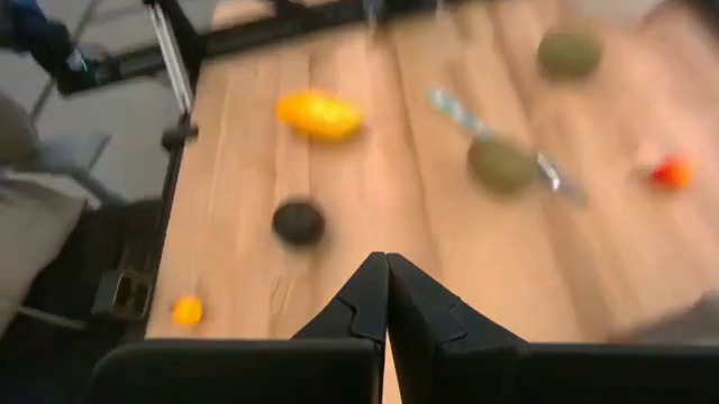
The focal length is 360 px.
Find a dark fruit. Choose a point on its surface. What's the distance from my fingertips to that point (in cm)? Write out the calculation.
Where the fingertips would meet: at (392, 265), depth ~ 10.9 cm
Dark fruit: at (298, 220), depth ~ 37.8 cm
Ahead = object depth - fingertip depth = 37.8 - 10.9 = 26.9 cm
Right of the fingertips ~ -7.1 cm
Down from the fingertips ~ -0.1 cm
Total distance = sqrt(ahead**2 + right**2 + down**2) = sqrt(26.9**2 + (-7.1)**2 + (-0.1)**2) = 27.8 cm
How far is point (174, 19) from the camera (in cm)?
56.2
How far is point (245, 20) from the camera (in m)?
0.63
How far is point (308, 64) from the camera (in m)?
0.57
